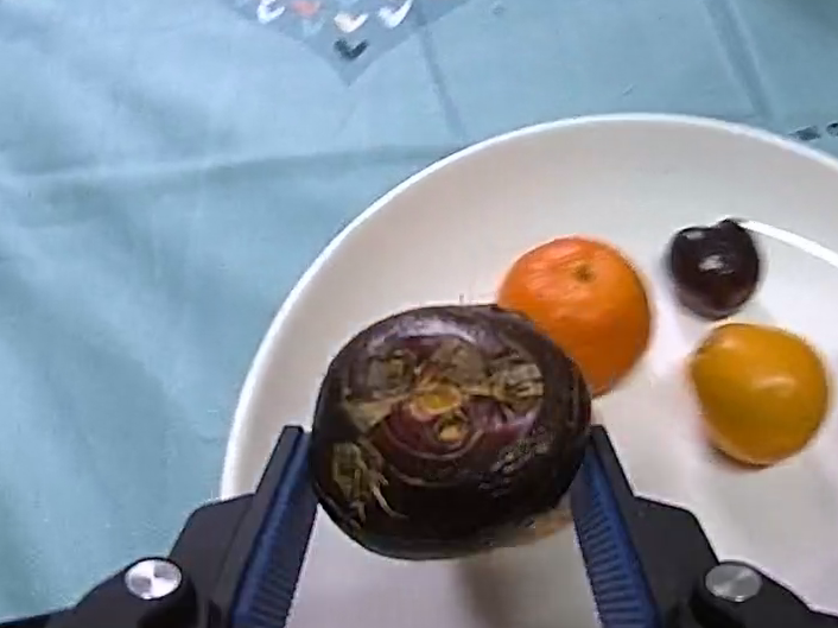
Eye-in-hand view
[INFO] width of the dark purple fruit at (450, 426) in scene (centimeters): 4.2
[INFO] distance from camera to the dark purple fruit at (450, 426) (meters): 0.103
